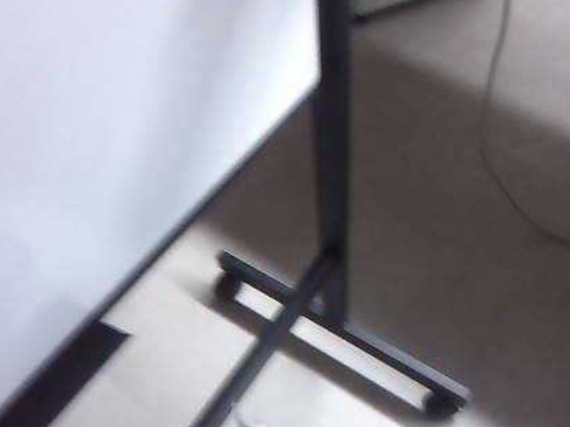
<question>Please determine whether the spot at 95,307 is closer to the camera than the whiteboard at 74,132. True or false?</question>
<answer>false</answer>
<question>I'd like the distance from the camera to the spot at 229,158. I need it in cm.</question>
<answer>55.3 centimeters</answer>
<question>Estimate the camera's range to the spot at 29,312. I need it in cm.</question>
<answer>43.0 centimeters</answer>
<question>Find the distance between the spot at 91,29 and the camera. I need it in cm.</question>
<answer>36.5 centimeters</answer>
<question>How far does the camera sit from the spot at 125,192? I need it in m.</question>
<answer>0.455 meters</answer>
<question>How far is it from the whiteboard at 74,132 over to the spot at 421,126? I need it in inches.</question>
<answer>48.2 inches</answer>
